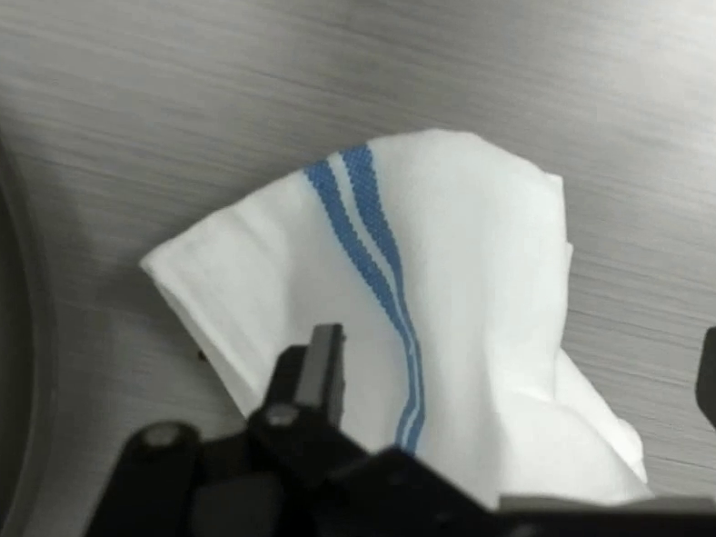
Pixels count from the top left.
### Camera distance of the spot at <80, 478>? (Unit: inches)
The spot at <80, 478> is at a depth of 10.5 inches.

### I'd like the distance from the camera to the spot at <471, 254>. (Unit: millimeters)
The spot at <471, 254> has a depth from the camera of 227 millimeters.

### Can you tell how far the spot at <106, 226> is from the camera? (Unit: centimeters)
The range from the camera to the spot at <106, 226> is 25.8 centimeters.

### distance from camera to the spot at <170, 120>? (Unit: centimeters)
Measured from the camera, the spot at <170, 120> is 25.5 centimeters away.

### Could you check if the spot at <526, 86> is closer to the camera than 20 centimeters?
no

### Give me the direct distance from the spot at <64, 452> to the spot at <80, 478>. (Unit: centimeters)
Going straight from the spot at <64, 452> to the spot at <80, 478> covers 1.2 centimeters.

